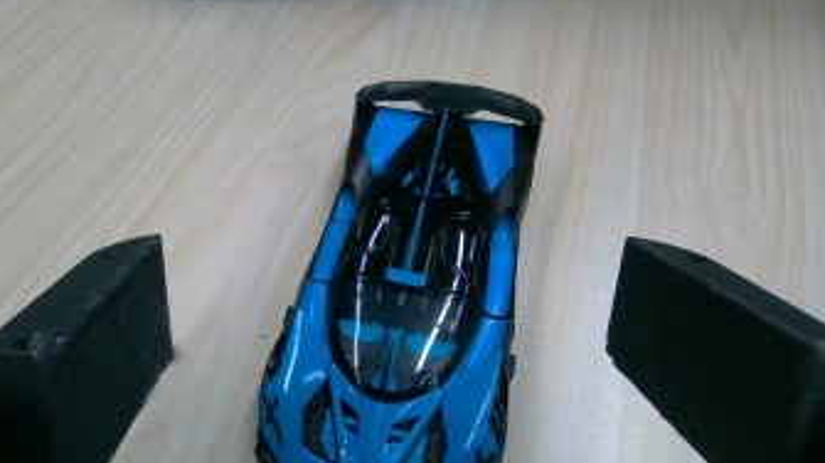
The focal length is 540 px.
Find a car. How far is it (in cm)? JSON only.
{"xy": [382, 390], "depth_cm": 14.6}
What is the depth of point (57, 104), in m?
0.263
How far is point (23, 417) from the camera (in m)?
0.061
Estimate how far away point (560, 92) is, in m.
0.244
